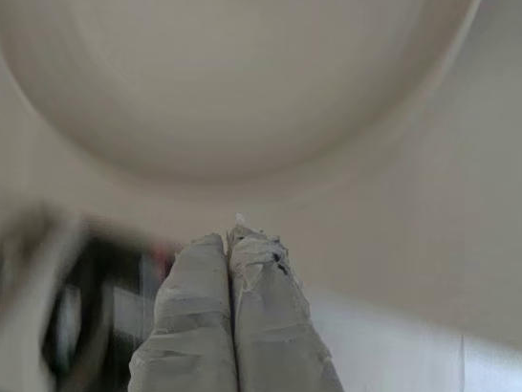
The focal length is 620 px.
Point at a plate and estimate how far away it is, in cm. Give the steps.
Position in the image: (223, 52)
Edge pixels: (7, 60), (444, 60)
Span in the image = 444 - 7 = 437 px
True span ≈ 18.5 cm
Depth = focal length * true span / span in the image = 620 * 18.5 / 437 = 26.2 cm
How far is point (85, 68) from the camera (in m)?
0.27
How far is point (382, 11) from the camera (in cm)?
23.4
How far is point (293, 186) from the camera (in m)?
0.26
